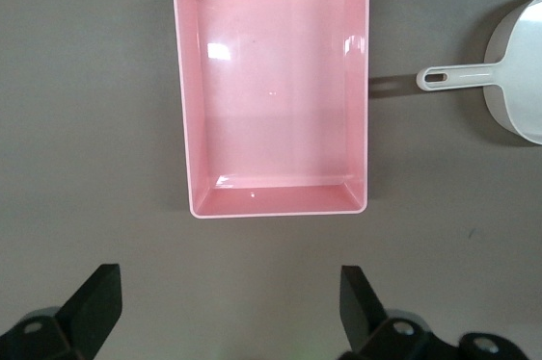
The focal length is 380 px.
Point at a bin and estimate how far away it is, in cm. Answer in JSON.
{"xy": [270, 95], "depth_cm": 57.6}
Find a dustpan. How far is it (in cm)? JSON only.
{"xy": [521, 75], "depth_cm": 56.3}
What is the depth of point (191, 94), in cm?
51.4
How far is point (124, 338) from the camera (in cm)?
66.2
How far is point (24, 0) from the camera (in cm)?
55.6
